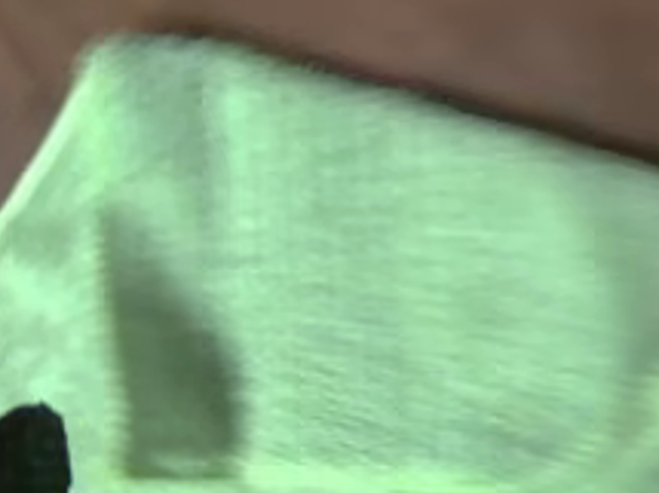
At what distance from the camera does the point at [531, 316] appear, in centimeters?
20.0
how about the point at [249, 280], is it farther than 50 cm from the camera
True or false?
False.
the depth at the point at [583, 338], in centimeters?
19.6
From the camera, how far is the point at [96, 344], in centimeters?
24.0
How far from the camera would you say the point at [252, 387] is, in centimeters?
22.5
52 cm — is the point at [350, 482] closer than that to the camera? True or false?
True.
Distance of the point at [531, 316] relative to the point at [249, 280], in centimeters?
6.3
How far into the scene is the point at [127, 280], counting from the camera, in centimeters?
23.6
